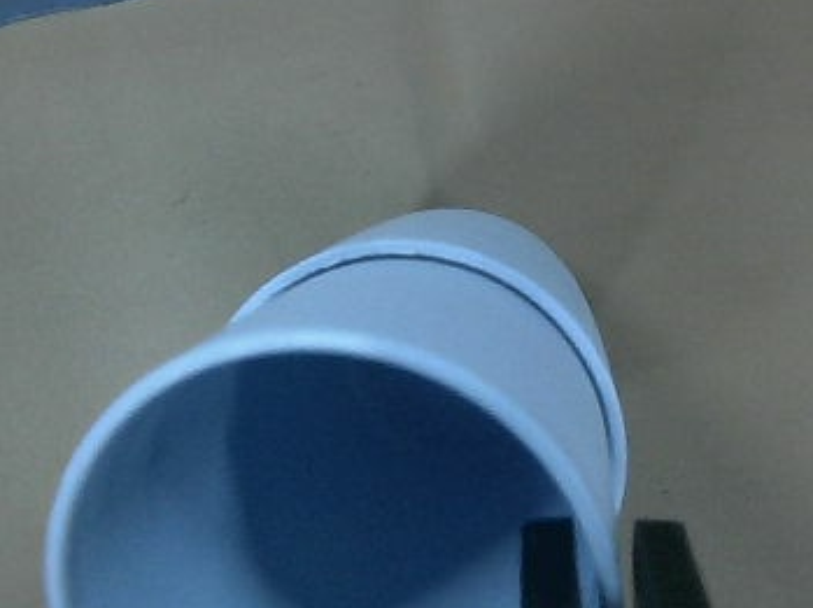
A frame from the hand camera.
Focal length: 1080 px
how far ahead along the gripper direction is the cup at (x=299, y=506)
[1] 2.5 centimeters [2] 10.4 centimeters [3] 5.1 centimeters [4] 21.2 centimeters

3

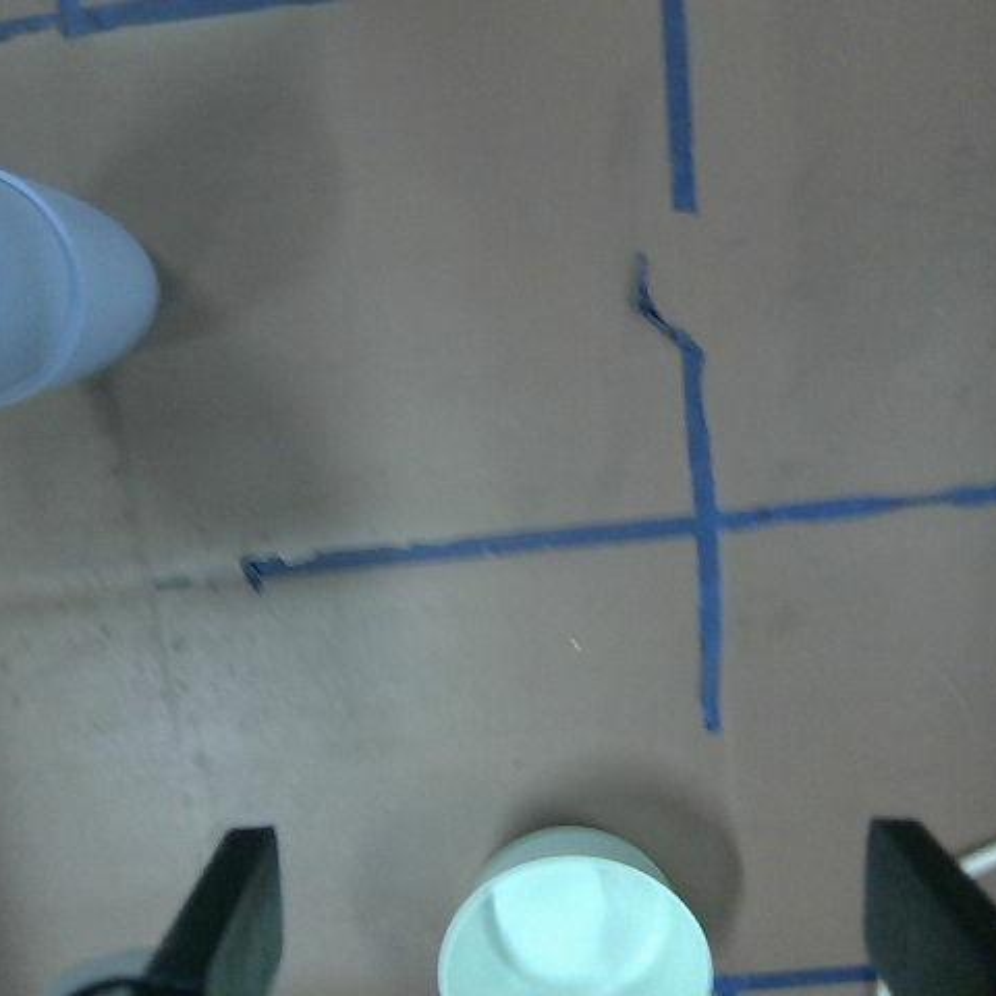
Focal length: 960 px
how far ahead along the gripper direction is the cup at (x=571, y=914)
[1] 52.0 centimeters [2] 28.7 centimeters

2

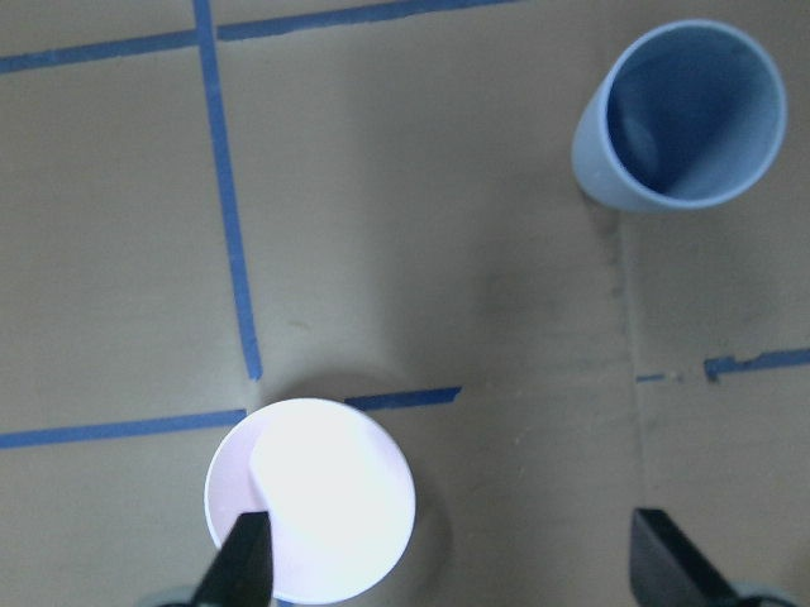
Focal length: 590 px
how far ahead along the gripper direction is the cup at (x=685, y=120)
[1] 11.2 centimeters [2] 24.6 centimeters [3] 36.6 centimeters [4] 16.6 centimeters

4

